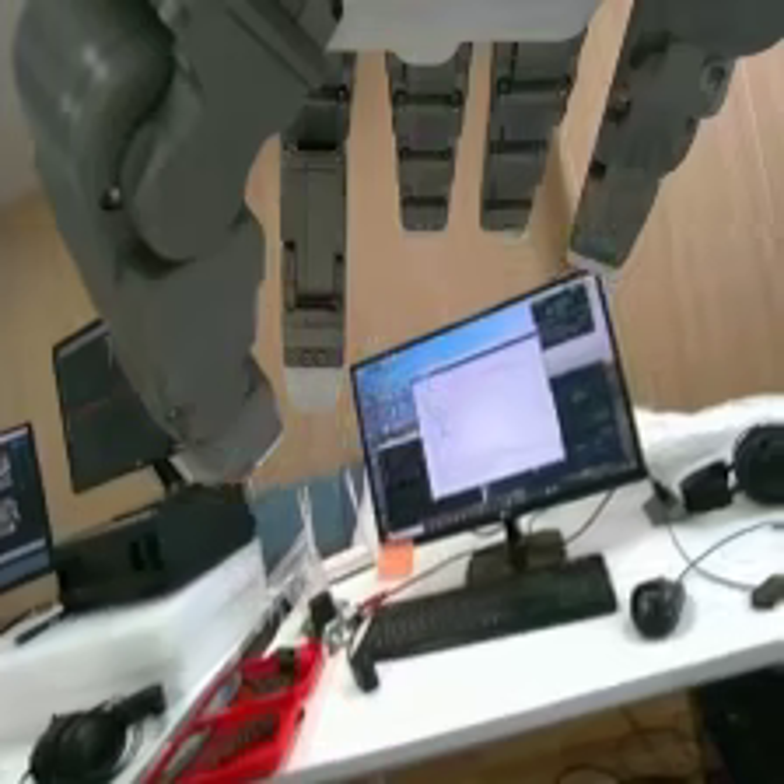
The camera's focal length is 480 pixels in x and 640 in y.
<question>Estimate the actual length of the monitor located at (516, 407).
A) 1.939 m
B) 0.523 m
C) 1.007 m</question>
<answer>B) 0.523 m</answer>
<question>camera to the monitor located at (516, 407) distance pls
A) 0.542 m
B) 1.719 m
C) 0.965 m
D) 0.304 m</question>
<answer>C) 0.965 m</answer>
